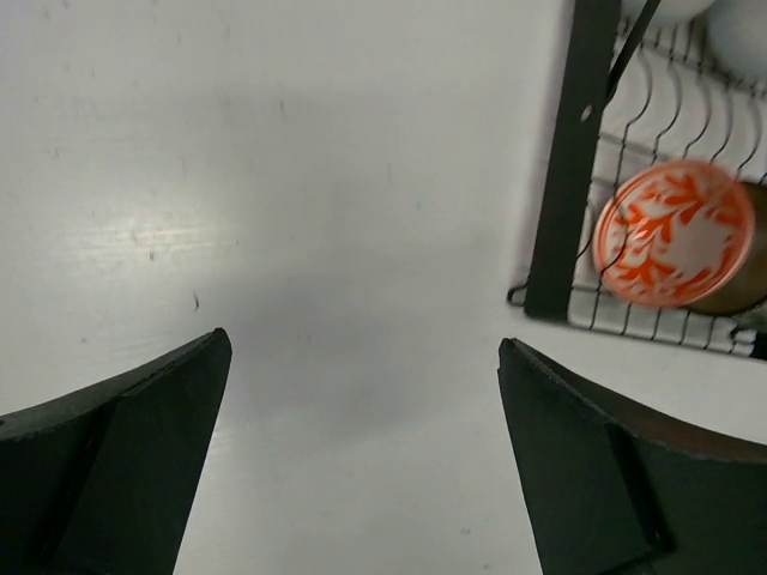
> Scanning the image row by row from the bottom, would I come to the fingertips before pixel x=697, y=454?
no
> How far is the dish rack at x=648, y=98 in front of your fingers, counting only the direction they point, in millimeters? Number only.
304
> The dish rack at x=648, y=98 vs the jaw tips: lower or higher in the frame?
higher
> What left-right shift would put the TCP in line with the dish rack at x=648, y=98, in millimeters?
232 right
